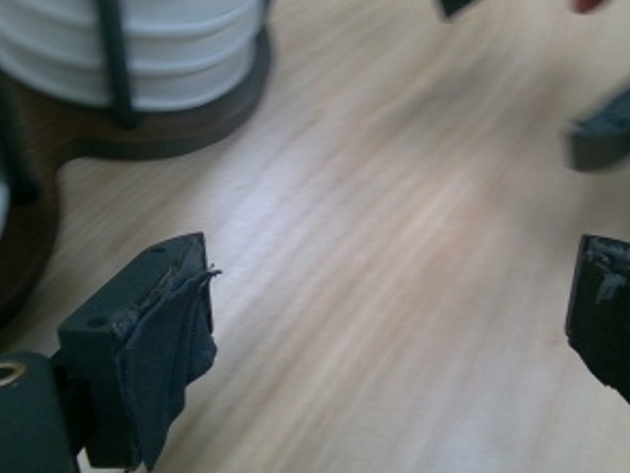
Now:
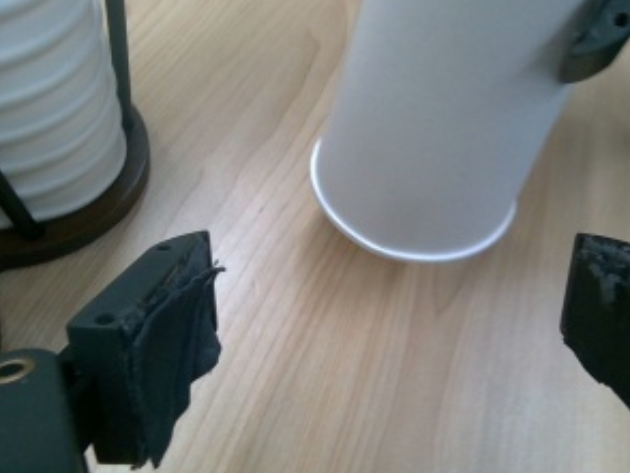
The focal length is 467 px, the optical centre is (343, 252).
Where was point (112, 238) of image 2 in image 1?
[208, 155]
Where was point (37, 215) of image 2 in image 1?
[139, 101]
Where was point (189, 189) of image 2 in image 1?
[303, 126]
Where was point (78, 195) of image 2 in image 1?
[189, 92]
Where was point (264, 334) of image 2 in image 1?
[355, 315]
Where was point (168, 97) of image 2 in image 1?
[299, 21]
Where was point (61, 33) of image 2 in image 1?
out of view
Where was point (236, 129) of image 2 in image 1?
[365, 77]
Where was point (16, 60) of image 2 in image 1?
out of view
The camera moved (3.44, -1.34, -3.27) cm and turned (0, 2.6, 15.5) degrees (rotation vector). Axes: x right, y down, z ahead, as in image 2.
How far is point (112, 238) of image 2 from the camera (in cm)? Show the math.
In image 1: (208, 155)
Lens distortion: small
Corrected for the turn = (208, 155) rotated by (0, -2.6, -15.5) degrees = (163, 197)
Shift in x = 163 − 112 = 51 px
Pixels from centre = 163 − 343 = -180 px
Depth = (focal length × move right − pixels from centre × move ahead) ÷ shift = (467 × 3.44 − (-180) × (-3.27)) ÷ 51 = (1606.48 − 588.6) ÷ 51 = 1017.88 ÷ 51 = 20.0 cm
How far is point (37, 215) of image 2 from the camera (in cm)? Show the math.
In image 1: (139, 101)
Lens distortion: small
Corrected for the turn = (139, 101) rotated by (0, -2.6, -15.5) degrees = (79, 162)
Shift in y = 162 − 215 = -53 px
Pixels from centre = 162 − 252 = -90 px
Depth = (focal length × move down − pixels from centre × move ahead) ÷ shift = (467 × (-1.34) − (-90) × (-3.27)) ÷ (-53) = (-625.78 − 294.3) ÷ (-53) = -920.08 ÷ (-53) = 17.4 cm
